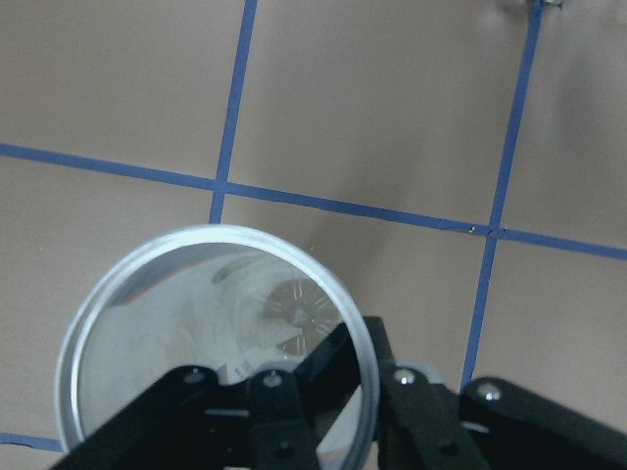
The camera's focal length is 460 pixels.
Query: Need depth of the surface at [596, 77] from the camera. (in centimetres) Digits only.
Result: 40.5
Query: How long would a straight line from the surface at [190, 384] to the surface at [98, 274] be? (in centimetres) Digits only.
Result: 30.7
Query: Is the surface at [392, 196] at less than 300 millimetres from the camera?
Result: no
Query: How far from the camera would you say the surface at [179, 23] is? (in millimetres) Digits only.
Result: 376
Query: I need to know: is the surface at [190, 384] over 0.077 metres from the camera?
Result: yes
